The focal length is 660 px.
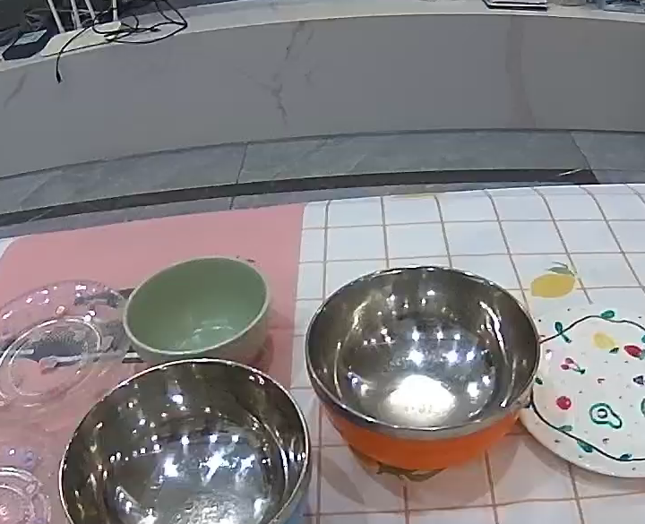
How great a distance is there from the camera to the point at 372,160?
1.534 m

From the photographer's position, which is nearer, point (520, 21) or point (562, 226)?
point (562, 226)

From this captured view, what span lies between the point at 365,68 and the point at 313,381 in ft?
4.282

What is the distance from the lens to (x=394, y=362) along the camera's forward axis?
0.395 metres

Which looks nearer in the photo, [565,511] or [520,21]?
[565,511]

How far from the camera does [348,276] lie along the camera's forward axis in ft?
1.741

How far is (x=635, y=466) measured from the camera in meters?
0.350

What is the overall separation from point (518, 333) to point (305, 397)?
0.477ft

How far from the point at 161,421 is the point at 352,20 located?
51.20 inches

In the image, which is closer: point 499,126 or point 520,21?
point 520,21

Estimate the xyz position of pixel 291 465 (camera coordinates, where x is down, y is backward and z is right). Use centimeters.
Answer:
(10.1, -32.4, -1.6)

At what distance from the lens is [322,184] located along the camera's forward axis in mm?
1468

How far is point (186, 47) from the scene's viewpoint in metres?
1.511

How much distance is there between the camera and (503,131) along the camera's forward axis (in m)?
1.615

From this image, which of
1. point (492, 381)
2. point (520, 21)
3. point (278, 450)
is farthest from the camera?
point (520, 21)

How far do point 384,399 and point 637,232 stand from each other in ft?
1.038

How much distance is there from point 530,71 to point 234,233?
46.02 inches

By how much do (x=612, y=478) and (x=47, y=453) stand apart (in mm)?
361

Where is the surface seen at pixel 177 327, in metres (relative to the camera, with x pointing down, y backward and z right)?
(0.045, -0.466, -0.102)

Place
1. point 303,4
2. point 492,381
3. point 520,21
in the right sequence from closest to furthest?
point 492,381 → point 520,21 → point 303,4

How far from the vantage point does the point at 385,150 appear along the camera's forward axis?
5.141 feet

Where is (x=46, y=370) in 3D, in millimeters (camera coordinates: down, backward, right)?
(76, -476, -210)

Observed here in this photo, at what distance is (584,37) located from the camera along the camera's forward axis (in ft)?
4.767
